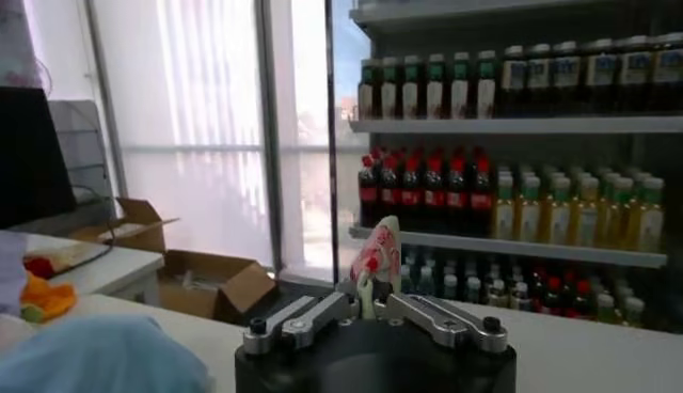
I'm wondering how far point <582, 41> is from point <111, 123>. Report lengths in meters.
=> 2.65
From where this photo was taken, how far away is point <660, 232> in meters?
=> 0.93
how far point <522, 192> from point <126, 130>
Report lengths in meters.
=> 2.41
